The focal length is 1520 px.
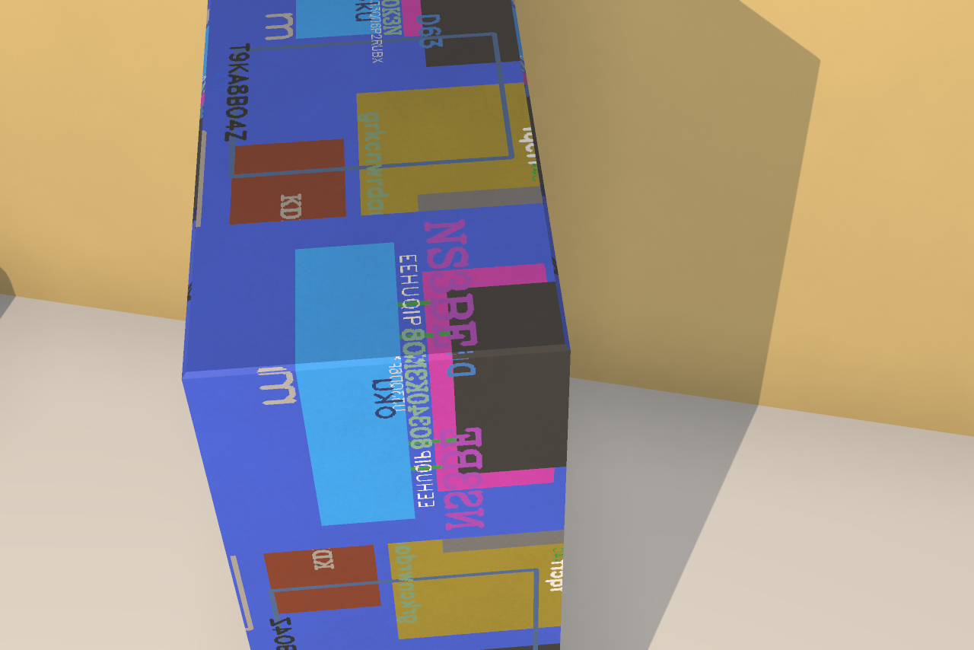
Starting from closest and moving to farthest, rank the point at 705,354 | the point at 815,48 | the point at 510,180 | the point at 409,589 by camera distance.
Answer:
the point at 510,180, the point at 409,589, the point at 815,48, the point at 705,354

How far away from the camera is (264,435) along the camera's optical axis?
0.257m

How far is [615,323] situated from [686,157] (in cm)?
7.5

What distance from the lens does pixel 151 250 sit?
50.4 centimetres

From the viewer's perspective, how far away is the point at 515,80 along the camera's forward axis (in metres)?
0.294

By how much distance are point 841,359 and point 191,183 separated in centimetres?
21.1

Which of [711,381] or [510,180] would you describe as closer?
[510,180]

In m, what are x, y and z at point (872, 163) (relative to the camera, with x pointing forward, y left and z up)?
(0.415, -0.105, 0.044)

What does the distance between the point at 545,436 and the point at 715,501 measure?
0.723ft

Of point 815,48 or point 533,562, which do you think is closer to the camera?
point 533,562

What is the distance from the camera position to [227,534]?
277mm

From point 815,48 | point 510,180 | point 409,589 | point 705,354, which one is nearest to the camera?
point 510,180

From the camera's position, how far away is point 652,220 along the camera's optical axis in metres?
0.448

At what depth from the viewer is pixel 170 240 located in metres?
0.499

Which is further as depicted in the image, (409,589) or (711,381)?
(711,381)

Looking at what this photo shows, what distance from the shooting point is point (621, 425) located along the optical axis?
1.619ft

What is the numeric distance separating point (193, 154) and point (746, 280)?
0.173 m

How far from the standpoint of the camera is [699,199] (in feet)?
1.437

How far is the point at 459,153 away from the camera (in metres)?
0.280

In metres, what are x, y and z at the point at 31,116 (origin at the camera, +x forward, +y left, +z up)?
(0.470, 0.141, 0.064)

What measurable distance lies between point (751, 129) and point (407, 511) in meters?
0.186

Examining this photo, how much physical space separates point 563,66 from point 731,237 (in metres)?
0.075

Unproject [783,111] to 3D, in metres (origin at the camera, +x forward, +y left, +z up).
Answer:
(0.409, -0.080, 0.057)
